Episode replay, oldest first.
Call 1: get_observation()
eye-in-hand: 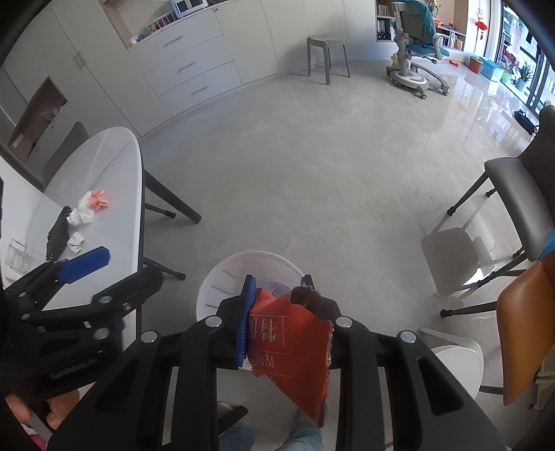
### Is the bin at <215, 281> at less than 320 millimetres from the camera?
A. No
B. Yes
A.

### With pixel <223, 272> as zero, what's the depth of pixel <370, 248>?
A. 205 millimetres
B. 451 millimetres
B.

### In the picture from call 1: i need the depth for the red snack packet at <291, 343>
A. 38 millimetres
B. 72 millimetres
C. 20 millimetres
B.

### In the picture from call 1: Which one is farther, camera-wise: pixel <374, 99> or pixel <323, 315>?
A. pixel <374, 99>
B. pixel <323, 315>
A.

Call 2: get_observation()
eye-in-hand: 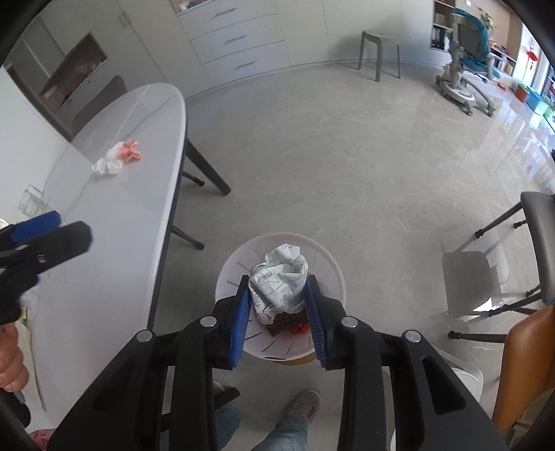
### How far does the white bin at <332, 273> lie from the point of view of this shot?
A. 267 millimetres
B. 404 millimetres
B.

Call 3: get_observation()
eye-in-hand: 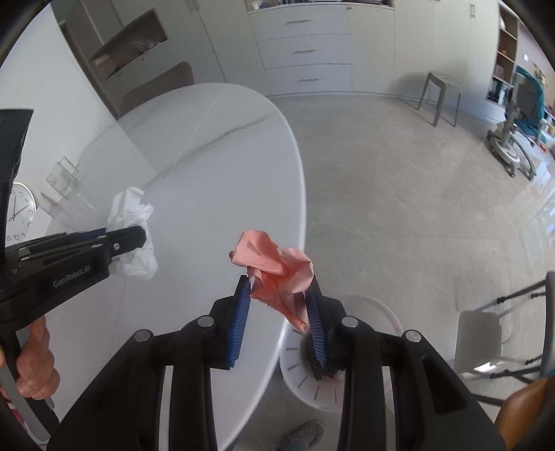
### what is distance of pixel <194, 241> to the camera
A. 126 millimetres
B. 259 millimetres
B.

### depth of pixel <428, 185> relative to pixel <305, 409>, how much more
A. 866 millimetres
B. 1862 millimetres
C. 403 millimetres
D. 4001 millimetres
C.

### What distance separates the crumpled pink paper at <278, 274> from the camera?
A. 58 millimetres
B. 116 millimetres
B.

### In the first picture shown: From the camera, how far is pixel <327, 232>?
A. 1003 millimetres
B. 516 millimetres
A.

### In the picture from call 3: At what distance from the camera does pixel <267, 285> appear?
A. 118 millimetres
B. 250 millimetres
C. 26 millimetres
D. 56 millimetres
A.

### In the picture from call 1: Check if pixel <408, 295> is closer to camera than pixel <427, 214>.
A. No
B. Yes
B.

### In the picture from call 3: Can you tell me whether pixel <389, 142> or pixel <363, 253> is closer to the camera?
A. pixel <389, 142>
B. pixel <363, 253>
B.

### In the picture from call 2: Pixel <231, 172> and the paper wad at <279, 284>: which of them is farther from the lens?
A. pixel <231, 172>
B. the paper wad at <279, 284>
A.

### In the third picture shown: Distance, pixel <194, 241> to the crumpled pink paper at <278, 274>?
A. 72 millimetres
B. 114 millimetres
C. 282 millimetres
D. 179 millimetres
D.

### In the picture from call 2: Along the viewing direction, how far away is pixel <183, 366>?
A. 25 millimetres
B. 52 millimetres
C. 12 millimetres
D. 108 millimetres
B.

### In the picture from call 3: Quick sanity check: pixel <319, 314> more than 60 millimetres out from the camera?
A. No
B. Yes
B.

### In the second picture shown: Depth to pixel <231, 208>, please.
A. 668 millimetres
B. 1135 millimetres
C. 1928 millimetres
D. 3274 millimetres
B.

